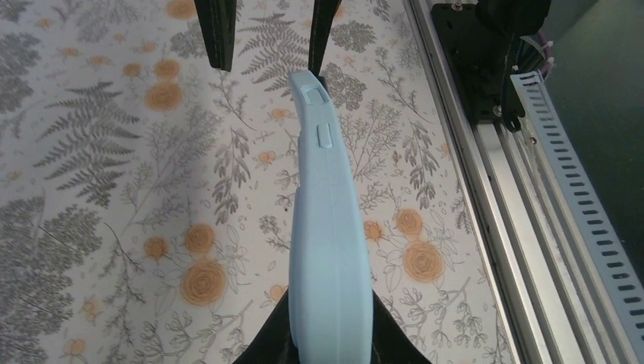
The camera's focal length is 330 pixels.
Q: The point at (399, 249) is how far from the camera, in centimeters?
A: 31.8
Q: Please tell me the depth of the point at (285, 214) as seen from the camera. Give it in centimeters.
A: 32.3
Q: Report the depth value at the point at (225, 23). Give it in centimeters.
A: 16.5
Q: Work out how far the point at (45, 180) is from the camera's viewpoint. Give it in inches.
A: 12.4
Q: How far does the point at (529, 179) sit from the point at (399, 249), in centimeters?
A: 17.4
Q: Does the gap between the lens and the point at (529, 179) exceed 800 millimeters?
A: No.
